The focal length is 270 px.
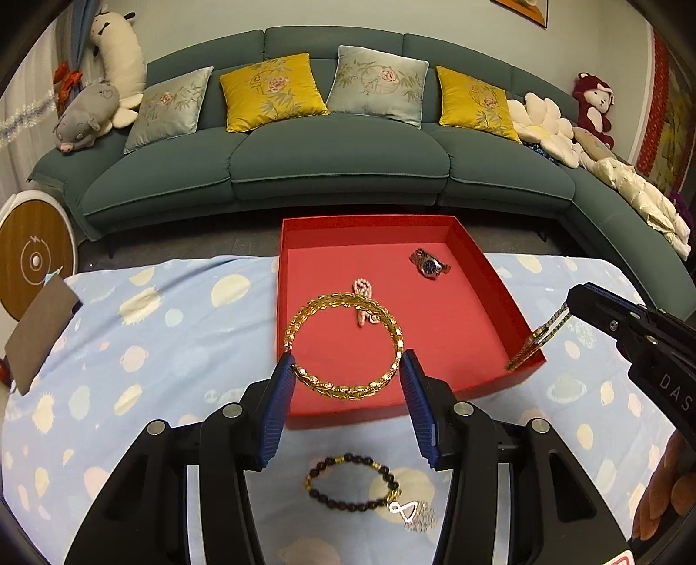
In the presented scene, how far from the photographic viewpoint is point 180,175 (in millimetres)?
675

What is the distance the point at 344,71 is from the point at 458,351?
121.7cm

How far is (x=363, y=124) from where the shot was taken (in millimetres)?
847

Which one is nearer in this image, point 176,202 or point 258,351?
point 258,351

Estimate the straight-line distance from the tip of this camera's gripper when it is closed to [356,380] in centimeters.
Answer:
11.7

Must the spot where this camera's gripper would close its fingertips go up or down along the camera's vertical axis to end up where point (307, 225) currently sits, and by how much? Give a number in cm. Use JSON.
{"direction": "up", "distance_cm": 12.0}

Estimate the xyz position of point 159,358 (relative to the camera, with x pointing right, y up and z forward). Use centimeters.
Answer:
(-20.3, -7.1, 22.9)

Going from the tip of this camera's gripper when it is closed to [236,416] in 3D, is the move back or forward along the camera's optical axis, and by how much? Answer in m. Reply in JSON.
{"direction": "back", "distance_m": 0.061}

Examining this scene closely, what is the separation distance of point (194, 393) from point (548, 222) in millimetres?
1616

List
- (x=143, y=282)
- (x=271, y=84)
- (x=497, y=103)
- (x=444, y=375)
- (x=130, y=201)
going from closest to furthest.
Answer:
(x=444, y=375), (x=143, y=282), (x=130, y=201), (x=271, y=84), (x=497, y=103)

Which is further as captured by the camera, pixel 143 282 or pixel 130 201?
pixel 130 201

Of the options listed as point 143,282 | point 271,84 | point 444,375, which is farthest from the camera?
point 271,84

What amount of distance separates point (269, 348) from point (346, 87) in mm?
1132

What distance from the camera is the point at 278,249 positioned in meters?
0.95

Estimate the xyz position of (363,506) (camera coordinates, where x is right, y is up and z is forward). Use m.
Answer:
(0.011, -0.165, 0.159)

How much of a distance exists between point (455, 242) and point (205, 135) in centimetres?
98.5

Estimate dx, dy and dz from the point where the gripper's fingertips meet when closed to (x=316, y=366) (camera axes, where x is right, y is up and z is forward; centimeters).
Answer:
(-3.1, -3.5, 11.5)

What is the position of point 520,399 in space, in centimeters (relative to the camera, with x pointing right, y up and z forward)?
(17.7, -11.1, 22.3)

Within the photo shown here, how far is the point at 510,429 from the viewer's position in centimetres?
6.5

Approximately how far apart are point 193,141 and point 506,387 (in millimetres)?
1128

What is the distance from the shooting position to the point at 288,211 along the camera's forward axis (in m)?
1.12

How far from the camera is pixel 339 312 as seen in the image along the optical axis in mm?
291

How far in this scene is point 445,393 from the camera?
8.3 cm

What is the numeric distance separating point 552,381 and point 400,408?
19.9cm

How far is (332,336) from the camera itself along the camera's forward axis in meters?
0.27

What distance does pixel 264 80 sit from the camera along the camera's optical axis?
2.691ft

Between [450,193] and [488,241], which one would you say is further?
[488,241]
